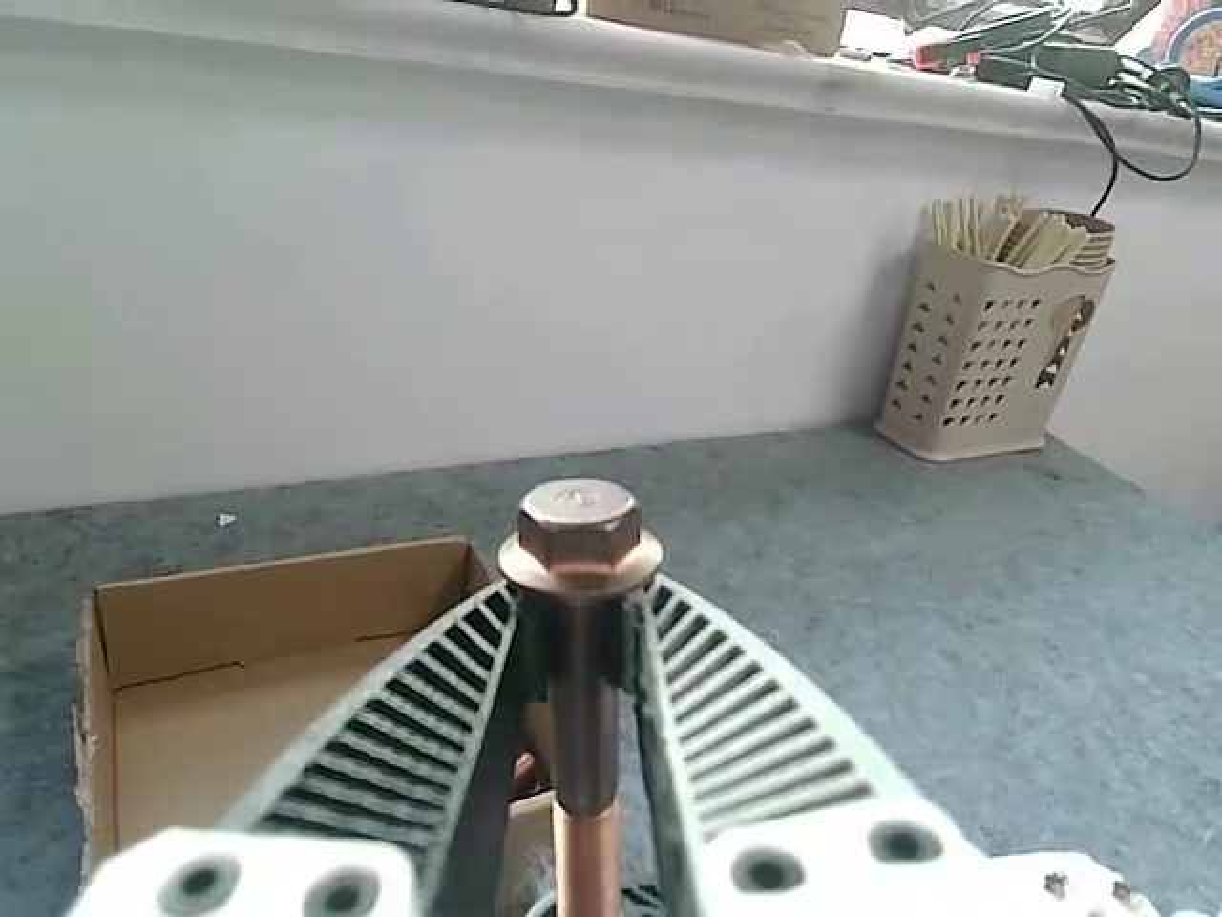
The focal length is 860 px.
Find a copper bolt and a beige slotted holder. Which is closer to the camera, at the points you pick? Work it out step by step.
Copper bolt: pixel (581, 547), depth: about 11.3 cm
Beige slotted holder: pixel (984, 335), depth: about 60.7 cm
Comparison: 11.3 < 60.7
Closer: copper bolt
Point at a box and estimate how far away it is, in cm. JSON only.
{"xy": [287, 581], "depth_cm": 36.5}
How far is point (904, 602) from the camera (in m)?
0.495
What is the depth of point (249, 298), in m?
0.449
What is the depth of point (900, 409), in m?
0.671
